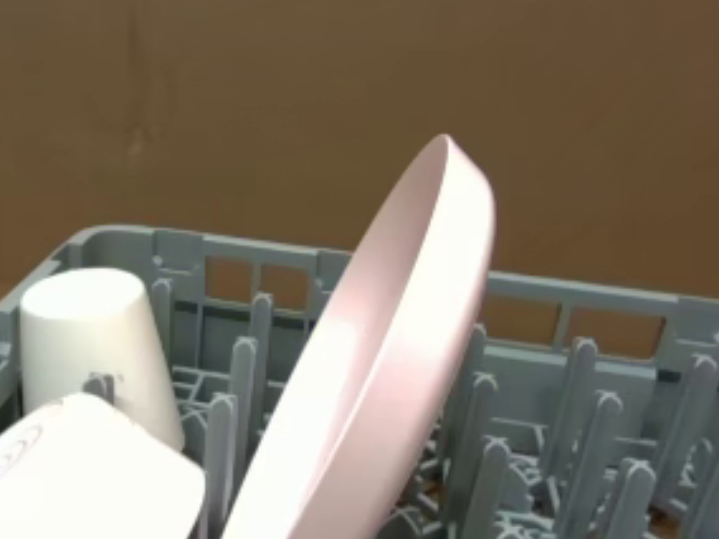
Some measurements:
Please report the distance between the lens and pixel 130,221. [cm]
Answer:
approx. 59.2 cm
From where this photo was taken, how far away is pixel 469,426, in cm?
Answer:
approx. 37.6 cm
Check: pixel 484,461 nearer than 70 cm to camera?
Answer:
yes
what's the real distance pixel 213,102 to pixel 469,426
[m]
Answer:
approx. 0.299 m
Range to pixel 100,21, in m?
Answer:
approx. 0.542 m
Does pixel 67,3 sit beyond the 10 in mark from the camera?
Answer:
yes
